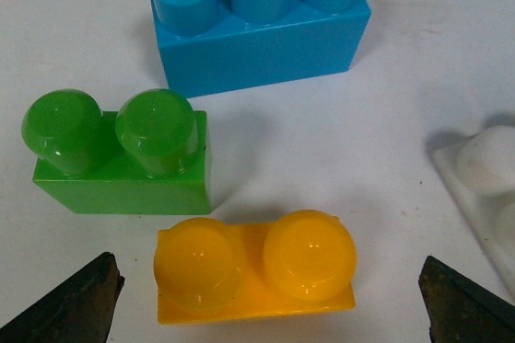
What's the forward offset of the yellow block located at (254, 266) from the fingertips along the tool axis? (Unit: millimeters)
11 mm
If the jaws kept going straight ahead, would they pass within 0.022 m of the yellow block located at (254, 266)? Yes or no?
yes
